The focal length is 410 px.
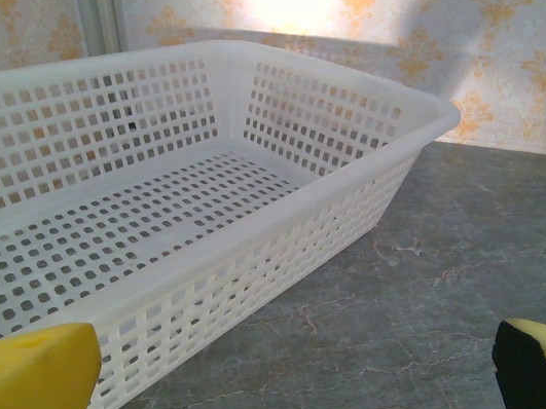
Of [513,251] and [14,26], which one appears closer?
[513,251]

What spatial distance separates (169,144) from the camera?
39.6 cm

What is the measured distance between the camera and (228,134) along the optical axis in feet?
1.41

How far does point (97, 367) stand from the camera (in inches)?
3.88

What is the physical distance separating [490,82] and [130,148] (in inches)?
15.17

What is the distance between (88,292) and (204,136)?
0.682ft

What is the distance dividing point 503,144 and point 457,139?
0.05m

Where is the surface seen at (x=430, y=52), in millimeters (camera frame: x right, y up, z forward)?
(173, 167, 431)

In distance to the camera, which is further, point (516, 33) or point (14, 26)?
point (516, 33)

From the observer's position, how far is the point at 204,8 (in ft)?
1.50

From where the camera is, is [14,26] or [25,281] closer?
[25,281]

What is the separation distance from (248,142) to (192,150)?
0.187 feet

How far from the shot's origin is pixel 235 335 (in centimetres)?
23.9

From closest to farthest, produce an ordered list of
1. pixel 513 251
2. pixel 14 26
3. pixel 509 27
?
1. pixel 513 251
2. pixel 14 26
3. pixel 509 27

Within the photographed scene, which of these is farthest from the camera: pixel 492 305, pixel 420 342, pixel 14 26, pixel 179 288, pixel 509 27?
pixel 509 27

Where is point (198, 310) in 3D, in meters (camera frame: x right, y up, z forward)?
(-0.032, -0.047, 0.181)

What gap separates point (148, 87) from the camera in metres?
0.37

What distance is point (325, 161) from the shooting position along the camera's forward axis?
1.174 feet

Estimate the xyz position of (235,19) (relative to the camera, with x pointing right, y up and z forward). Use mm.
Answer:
(-42, 212, 456)

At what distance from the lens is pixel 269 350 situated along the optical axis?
231mm

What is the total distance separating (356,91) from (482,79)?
20.2 centimetres

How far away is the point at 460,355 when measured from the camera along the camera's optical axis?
23.0cm

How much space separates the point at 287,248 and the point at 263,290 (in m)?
0.03
